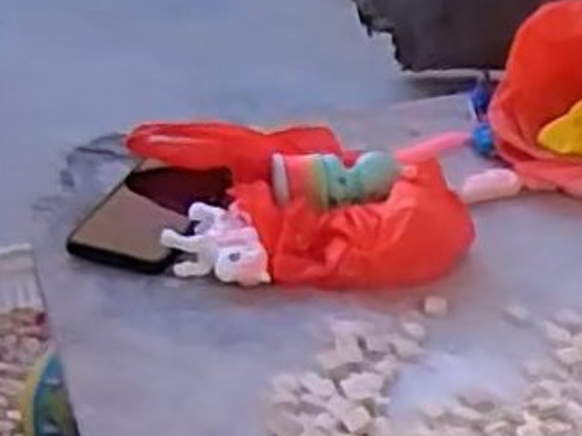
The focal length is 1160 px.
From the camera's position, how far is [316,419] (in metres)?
0.738

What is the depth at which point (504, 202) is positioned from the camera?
3.380 feet

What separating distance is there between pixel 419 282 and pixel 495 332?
0.068 metres

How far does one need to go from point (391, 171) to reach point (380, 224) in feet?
0.194

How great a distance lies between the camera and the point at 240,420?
28.99 inches

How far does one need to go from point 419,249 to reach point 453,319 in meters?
0.058

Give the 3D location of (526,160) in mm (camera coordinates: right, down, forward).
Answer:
(211, -52, 1042)

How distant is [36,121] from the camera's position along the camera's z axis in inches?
89.98

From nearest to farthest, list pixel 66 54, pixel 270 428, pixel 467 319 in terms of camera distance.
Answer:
1. pixel 270 428
2. pixel 467 319
3. pixel 66 54

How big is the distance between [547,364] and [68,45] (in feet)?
5.875

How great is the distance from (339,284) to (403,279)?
0.158 feet

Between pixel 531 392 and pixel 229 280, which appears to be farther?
pixel 229 280

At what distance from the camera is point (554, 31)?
103.9cm

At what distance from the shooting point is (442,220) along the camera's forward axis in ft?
2.930

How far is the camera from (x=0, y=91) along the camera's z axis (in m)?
2.306

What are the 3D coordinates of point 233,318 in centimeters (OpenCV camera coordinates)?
(-4.2, 7.3, 85.0)

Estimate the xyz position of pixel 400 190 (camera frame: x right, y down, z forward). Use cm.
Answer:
(8.5, -2.1, 90.6)

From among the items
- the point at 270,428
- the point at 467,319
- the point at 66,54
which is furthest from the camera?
the point at 66,54

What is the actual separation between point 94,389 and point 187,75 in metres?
1.737

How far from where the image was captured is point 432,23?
2221 millimetres

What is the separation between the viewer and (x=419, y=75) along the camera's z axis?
93.59 inches

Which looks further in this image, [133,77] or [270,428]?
[133,77]

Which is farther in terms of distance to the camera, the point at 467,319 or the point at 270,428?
the point at 467,319
